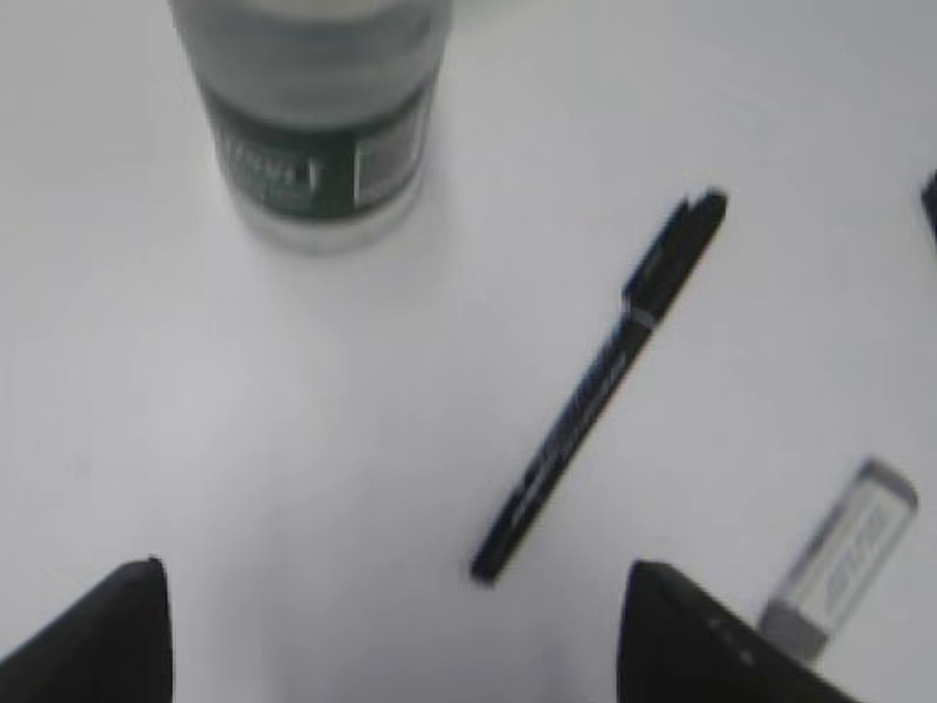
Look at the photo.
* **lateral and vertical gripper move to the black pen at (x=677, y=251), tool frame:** right by 84 mm, then up by 20 mm
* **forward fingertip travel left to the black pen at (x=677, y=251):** 148 mm
